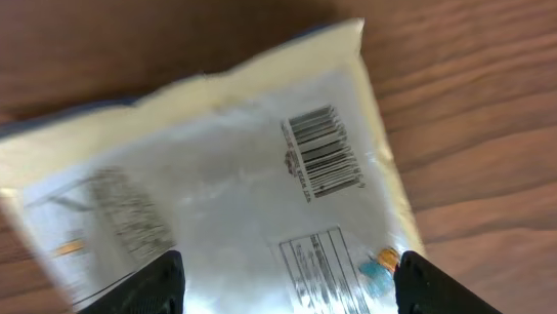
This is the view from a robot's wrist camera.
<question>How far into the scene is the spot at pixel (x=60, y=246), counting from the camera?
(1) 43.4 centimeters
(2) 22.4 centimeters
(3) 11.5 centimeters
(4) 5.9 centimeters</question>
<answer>(3)</answer>
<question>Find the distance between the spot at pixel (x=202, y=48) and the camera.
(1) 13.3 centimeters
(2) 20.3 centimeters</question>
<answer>(1)</answer>
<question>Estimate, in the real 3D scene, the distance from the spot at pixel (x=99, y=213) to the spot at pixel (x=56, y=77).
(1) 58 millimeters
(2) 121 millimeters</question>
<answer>(1)</answer>
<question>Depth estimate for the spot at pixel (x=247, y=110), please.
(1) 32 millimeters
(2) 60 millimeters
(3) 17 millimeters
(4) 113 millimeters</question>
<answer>(4)</answer>
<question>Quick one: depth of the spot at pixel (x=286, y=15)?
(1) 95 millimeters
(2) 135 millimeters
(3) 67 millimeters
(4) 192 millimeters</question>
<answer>(2)</answer>
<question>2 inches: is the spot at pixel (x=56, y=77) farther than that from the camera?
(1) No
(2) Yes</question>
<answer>(2)</answer>
